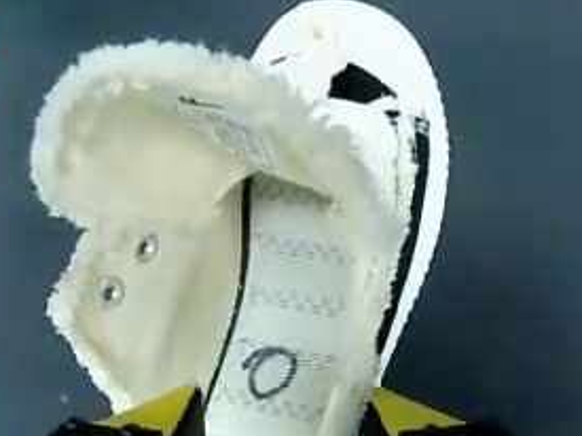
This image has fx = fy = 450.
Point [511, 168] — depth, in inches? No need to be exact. 8 inches.
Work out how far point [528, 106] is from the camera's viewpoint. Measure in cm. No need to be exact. 20 centimeters.
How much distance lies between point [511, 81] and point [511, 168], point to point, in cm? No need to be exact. 5 centimeters.
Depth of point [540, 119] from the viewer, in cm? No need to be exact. 20 centimeters.
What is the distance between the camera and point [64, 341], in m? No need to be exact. 0.22 meters.
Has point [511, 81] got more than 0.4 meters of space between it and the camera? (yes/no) No.
